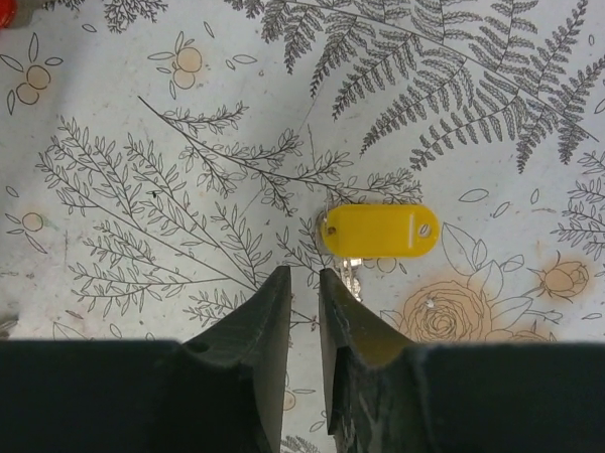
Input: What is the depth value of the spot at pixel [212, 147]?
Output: 16.0 centimeters
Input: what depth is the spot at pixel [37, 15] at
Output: 15.4 centimeters
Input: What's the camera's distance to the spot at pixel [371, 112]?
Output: 15.9 centimeters
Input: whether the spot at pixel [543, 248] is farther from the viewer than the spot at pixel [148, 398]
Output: yes
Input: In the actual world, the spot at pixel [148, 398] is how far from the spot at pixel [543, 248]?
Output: 17.8 centimeters
